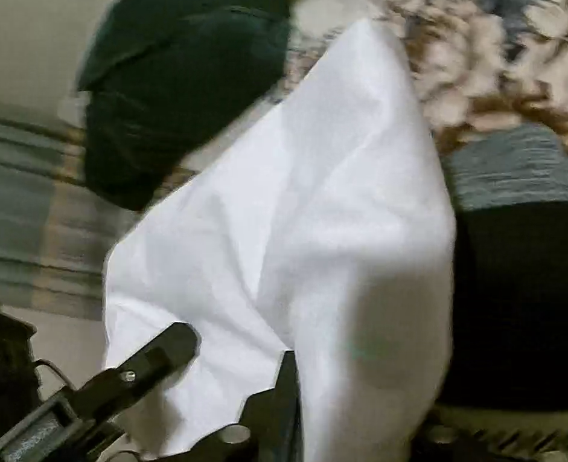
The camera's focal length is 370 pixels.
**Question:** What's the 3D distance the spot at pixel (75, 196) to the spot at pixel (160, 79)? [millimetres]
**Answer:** Just about 1241 mm.

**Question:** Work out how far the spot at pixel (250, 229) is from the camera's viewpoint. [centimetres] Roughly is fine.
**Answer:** Maybe 16 cm.

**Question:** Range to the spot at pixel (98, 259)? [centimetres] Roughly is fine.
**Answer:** 173 cm or so.

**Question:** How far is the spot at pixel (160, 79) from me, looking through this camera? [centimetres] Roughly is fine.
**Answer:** Somewhere near 85 cm.

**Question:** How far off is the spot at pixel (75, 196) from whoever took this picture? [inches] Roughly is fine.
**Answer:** That's 70 in.

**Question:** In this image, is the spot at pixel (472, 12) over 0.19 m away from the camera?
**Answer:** yes

